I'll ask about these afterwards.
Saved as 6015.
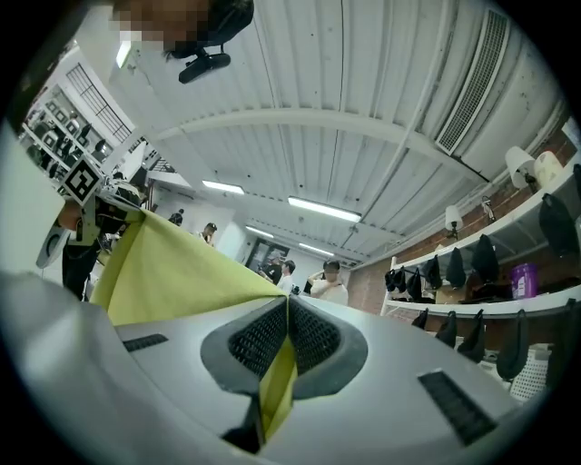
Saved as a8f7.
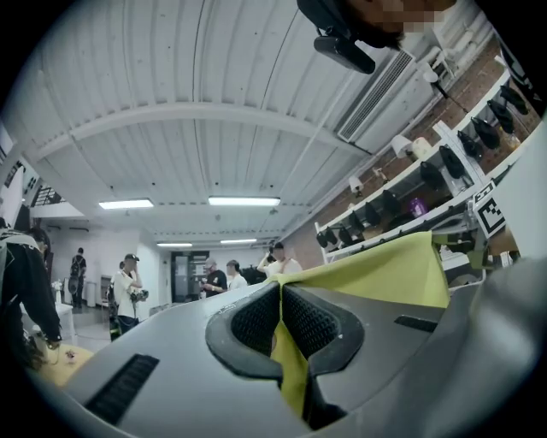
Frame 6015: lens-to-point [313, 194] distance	8 feet
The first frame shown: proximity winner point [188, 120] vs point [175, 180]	point [188, 120]
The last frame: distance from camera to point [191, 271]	13 feet
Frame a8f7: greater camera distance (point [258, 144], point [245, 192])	point [245, 192]
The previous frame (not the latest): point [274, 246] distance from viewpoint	17 feet
